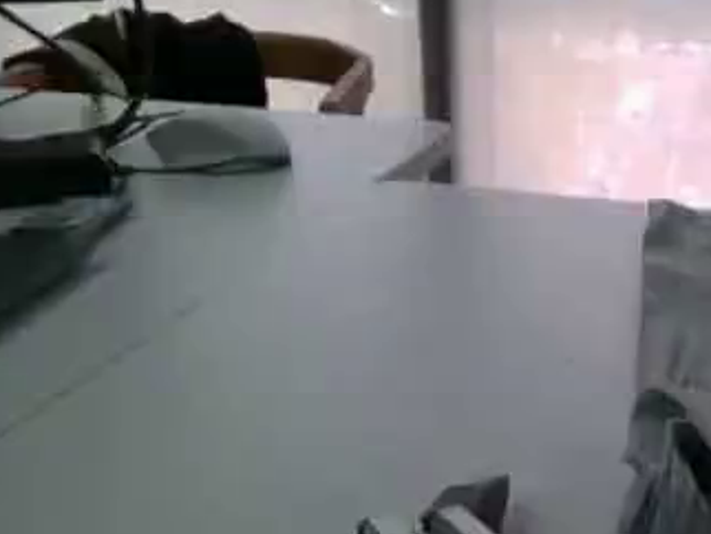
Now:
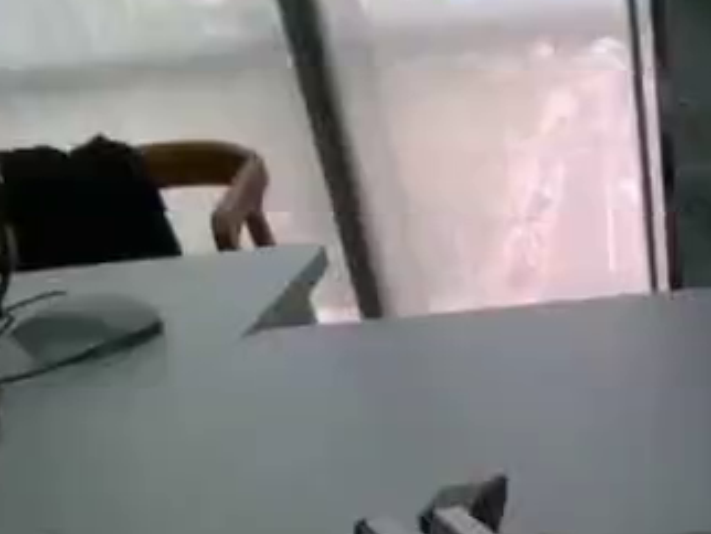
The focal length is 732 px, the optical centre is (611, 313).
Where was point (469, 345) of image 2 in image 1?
[617, 226]
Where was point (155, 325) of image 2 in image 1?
[284, 157]
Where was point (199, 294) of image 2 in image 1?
[331, 140]
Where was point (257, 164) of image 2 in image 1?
[367, 67]
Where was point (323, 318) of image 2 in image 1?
hidden
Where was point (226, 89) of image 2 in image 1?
out of view
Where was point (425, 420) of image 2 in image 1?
[578, 277]
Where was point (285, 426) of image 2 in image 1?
[427, 258]
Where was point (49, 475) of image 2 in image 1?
[183, 256]
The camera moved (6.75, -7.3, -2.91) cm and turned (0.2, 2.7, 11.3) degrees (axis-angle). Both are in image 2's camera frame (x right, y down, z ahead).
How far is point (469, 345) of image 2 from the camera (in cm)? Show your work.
Match in image 1: (617, 226)
Lens distortion: small
Corrected for the turn = (617, 226) rotated by (-0.2, -2.7, -11.3) degrees = (566, 232)
Disparity in y = 232 - 345 = -113 px
Pixels from centre = 232 - 313 = -81 px
Depth = (focal length * move down - pixels from centre * move ahead) / disparity = (732 * (-7.3) - (-81) * (-2.91)) / (-113) = (-5343.6 - 235.71) / (-113) = -5579.31 / (-113) = 49.4 cm
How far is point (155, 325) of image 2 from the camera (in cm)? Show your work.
Match in image 1: (284, 157)
Lens distortion: small
Corrected for the turn = (284, 157) rotated by (-0.2, -2.7, -11.3) degrees = (217, 228)
Disparity in y = 228 - 325 = -97 px
Pixels from centre = 228 - 313 = -85 px
Depth = (focal length * move down - pixels from centre * move ahead) / disparity = (732 * (-7.3) - (-85) * (-2.91)) / (-97) = (-5343.6 - 247.35) / (-97) = -5590.95 / (-97) = 57.6 cm
